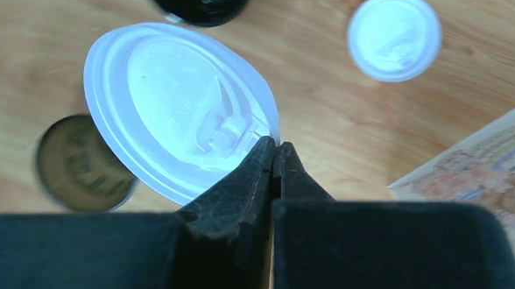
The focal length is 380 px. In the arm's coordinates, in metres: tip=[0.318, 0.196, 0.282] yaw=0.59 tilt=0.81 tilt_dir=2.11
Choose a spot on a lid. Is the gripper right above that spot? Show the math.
Lid: at (178, 109)
Going straight down, the gripper lands at: (275, 100)
Gap right in the picture ≈ -0.044 m
Gap up in the picture ≈ 0.012 m (as if seen from straight overhead; perspective puts the point's pixel below the landing spot)
Picture right, in the arm's axes = (cos(yaw), sin(yaw)) = (cos(0.59), sin(0.59)) = (0.831, 0.556)
Picture up, in the arm's axes = (-sin(yaw), cos(yaw)) = (-0.556, 0.831)
Move = gap right × picture right + gap up × picture up = -0.044 × (0.831, 0.556) + 0.012 × (-0.556, 0.831) = (-0.043, -0.014) m
Goal = tip + move = (0.318, 0.196) + (-0.043, -0.014) = (0.275, 0.182) m
Distance to move = √((-0.043)² + (-0.014)²) = 0.045 m
Lined up (within 0.02 m)? 0.045 ≥ 0.02, so no
